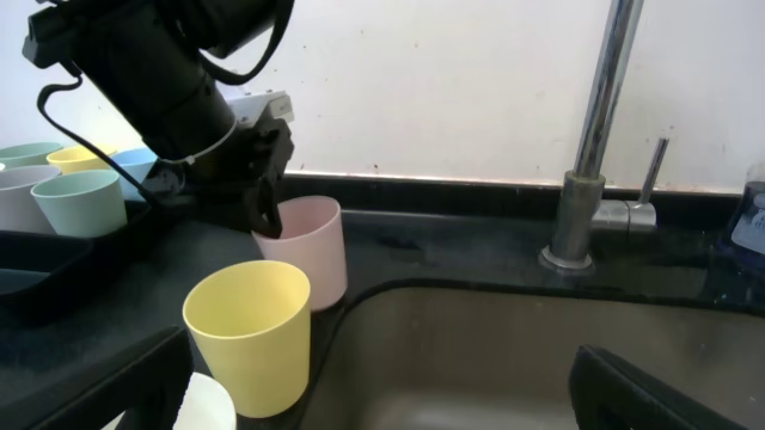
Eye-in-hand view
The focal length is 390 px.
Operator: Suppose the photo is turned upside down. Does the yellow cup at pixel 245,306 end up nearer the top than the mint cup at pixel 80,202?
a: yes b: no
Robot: a
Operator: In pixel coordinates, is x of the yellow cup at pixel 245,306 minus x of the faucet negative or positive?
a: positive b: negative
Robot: b
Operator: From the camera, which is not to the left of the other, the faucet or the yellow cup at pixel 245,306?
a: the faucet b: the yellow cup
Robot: a
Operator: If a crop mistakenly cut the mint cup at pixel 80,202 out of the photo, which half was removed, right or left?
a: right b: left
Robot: b
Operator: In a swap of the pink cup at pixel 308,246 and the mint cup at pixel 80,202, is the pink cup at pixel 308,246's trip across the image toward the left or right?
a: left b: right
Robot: a
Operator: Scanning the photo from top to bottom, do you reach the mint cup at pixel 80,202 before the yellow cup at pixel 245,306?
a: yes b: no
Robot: a
